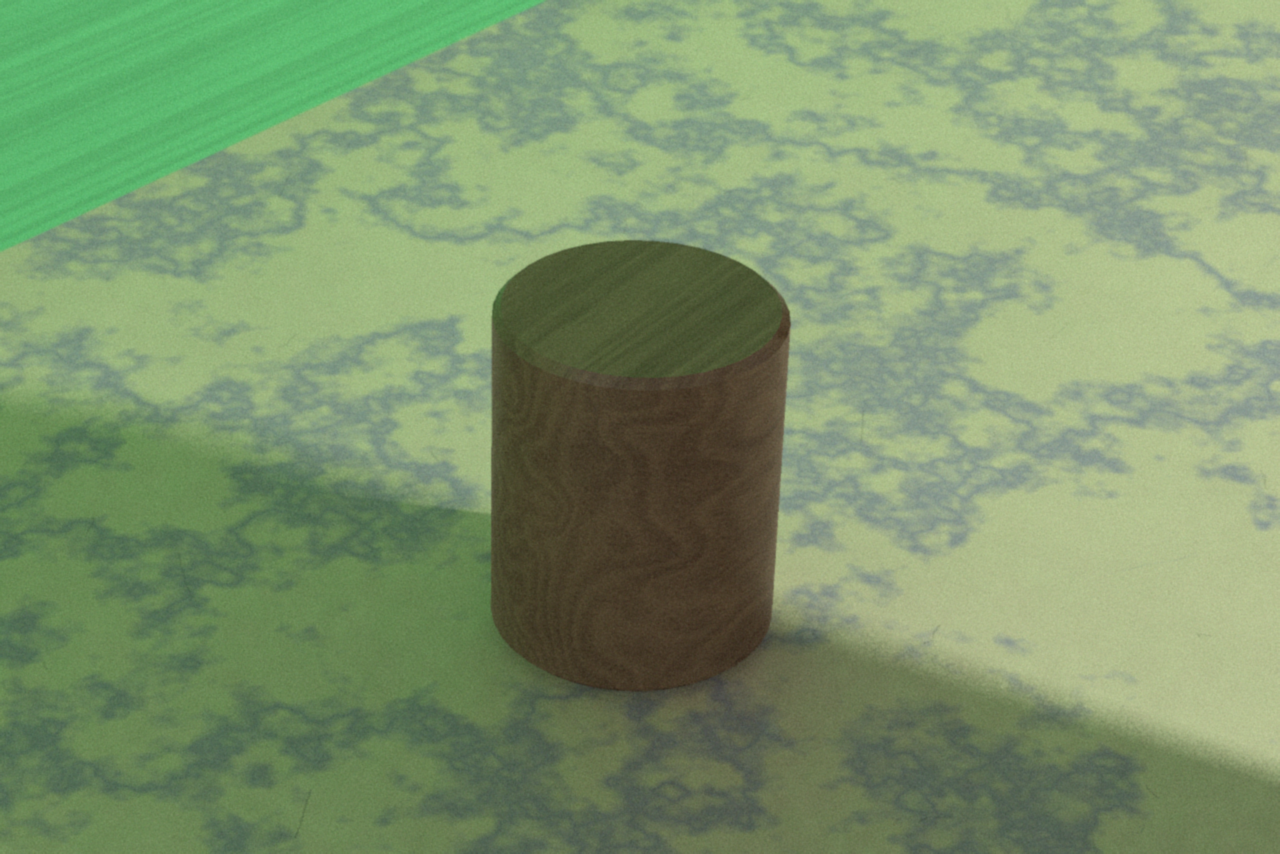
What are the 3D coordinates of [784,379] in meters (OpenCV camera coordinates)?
(0.023, -0.008, 0.468)

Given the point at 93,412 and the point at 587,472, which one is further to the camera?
the point at 93,412

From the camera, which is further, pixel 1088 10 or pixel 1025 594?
pixel 1088 10

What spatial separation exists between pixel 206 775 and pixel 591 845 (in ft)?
0.205

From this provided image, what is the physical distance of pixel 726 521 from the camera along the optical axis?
467mm

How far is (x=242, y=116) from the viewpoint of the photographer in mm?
647

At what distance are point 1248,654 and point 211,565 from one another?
17.8cm

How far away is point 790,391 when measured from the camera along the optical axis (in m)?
0.564

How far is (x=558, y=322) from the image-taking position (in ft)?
1.519

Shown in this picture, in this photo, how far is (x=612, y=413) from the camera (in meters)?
0.451

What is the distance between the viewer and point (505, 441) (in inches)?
18.46

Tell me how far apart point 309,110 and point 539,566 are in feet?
0.726

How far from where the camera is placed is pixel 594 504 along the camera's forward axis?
0.461 meters

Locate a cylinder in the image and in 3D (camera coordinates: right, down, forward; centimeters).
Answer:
[636,462], at (-0.1, 0.6, 45.6)

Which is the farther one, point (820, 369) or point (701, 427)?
point (820, 369)

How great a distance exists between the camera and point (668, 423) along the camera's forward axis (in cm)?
45.2

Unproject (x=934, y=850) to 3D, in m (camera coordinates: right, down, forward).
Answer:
(0.045, 0.065, 0.448)

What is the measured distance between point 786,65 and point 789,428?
164mm
